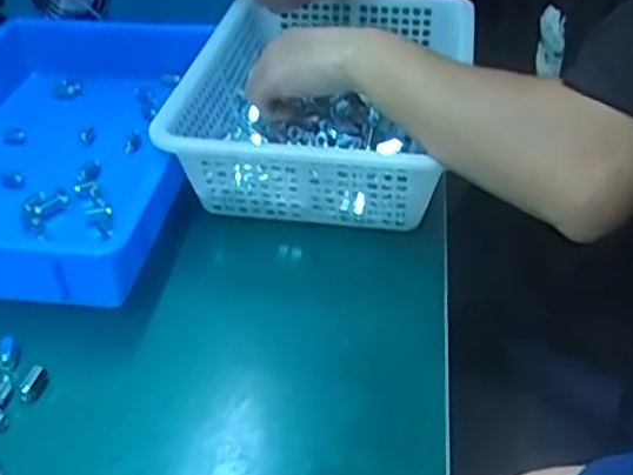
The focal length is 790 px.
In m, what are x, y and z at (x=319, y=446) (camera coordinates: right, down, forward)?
(0.002, 0.123, 0.464)

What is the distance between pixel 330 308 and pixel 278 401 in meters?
0.087

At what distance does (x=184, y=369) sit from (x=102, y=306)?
0.251ft

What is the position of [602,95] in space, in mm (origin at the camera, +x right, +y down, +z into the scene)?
(163, -81, 446)

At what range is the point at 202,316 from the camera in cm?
54.8

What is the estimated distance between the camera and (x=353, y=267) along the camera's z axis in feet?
1.875

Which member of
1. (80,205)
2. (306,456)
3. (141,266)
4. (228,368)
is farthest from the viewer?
(80,205)

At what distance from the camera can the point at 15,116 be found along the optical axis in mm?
741

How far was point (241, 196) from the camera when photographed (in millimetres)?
606

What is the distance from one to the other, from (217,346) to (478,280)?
25.8 centimetres

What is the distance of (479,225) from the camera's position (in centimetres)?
61.9

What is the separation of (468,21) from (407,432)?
378 mm

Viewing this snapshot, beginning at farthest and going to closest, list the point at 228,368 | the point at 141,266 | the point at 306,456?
the point at 141,266
the point at 228,368
the point at 306,456

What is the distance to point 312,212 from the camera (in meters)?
0.601

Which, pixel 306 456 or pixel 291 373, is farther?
pixel 291 373

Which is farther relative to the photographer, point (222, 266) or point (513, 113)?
point (222, 266)

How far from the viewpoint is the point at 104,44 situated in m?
0.806

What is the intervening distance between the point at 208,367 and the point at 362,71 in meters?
0.227

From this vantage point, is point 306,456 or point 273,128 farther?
point 273,128

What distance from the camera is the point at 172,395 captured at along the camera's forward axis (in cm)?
49.6

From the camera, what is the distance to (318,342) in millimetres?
530

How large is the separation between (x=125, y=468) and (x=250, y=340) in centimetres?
11.7

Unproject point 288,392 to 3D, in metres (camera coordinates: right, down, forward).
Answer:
(-0.017, 0.097, 0.495)
